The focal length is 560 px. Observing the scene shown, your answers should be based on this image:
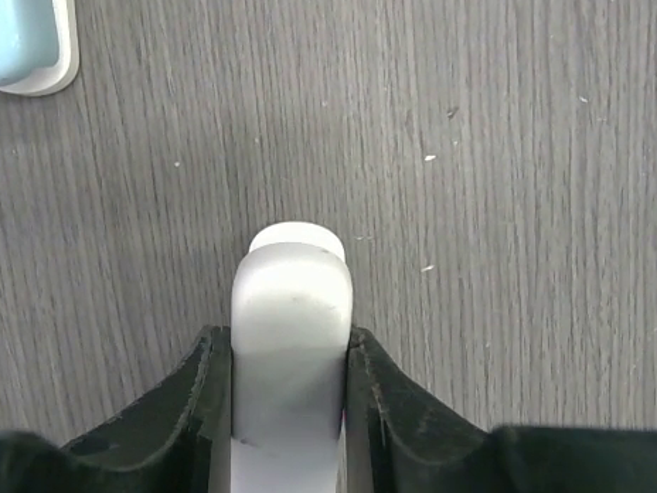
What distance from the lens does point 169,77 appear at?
0.552 ft

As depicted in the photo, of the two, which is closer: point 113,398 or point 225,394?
point 225,394

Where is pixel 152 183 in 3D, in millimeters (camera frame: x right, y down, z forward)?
(-55, -20, 172)

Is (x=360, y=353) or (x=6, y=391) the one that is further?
(x=6, y=391)

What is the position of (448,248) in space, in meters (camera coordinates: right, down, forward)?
(0.038, 0.001, 0.179)

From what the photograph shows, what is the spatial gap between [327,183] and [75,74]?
3.27 inches

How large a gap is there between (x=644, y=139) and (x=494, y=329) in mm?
75

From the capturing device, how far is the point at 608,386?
0.614 ft

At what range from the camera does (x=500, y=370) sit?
18.5 cm

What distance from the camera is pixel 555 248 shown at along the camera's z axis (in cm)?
18.0

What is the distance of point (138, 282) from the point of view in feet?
0.576

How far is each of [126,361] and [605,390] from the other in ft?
0.524

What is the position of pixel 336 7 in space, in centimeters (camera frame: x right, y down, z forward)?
(0.2, -7.1, 16.8)

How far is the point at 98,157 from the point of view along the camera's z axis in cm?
17.0

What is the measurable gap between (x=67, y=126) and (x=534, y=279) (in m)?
0.155

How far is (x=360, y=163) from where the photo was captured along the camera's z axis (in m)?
0.174

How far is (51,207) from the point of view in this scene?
171 millimetres

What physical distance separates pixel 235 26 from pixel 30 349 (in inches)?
4.81

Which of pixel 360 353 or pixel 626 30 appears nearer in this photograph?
pixel 360 353

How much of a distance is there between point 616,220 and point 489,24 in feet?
0.239

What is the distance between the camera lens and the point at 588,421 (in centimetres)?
18.8
